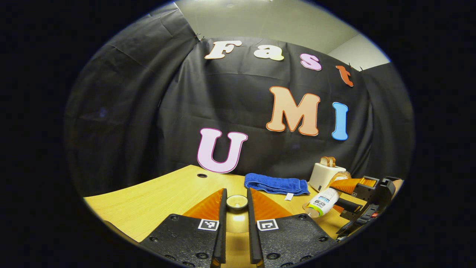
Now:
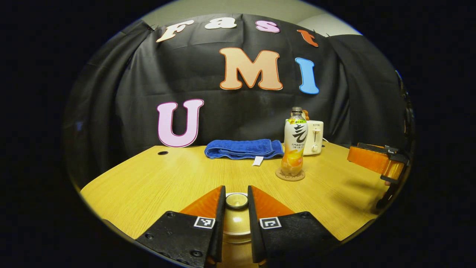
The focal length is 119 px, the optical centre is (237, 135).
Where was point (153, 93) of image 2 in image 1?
[198, 115]
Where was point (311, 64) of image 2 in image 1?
[346, 109]
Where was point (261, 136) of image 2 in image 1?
[292, 175]
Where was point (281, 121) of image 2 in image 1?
[311, 164]
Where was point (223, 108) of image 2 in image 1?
[264, 146]
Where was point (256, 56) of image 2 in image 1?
[301, 99]
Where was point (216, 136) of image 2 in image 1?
[252, 169]
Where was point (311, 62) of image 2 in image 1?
[346, 107]
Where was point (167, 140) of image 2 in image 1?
[206, 164]
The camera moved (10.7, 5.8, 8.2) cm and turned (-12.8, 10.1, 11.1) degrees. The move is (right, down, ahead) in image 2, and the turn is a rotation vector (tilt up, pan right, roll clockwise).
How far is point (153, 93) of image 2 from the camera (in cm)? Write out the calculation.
In image 1: (198, 115)
Lens distortion: too large to triangulate
Estimated depth ≈ 54.6 cm
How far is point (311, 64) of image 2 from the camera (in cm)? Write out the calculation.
In image 1: (346, 109)
Lens distortion: too large to triangulate
Estimated depth ≈ 53.0 cm
